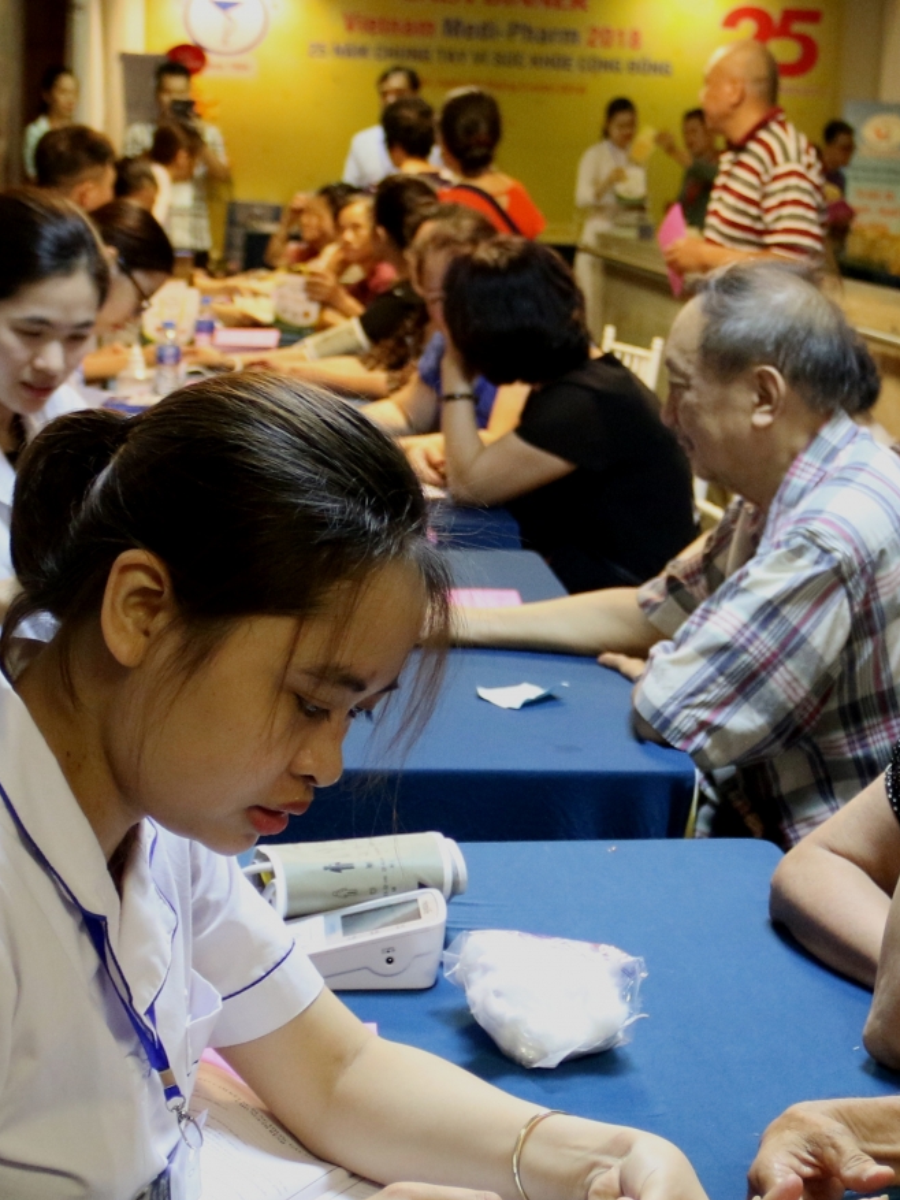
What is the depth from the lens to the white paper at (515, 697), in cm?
315.8
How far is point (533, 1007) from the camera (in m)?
1.816
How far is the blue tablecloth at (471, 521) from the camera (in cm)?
468.8
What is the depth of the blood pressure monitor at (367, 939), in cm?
195.3
